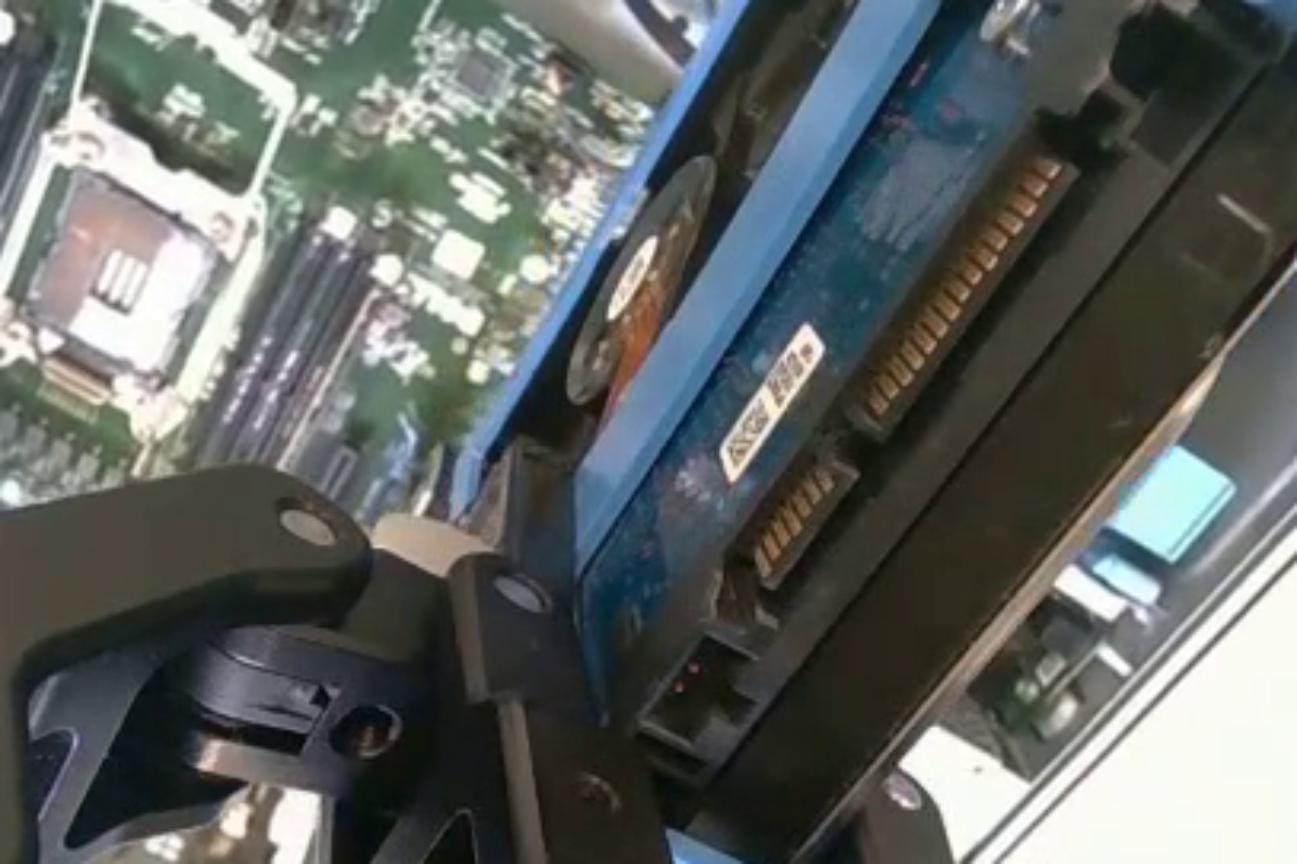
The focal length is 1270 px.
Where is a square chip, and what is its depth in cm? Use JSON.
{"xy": [122, 275], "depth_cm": 43.7}
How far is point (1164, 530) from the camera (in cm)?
33.2
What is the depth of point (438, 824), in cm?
9.8
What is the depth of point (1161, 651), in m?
0.349
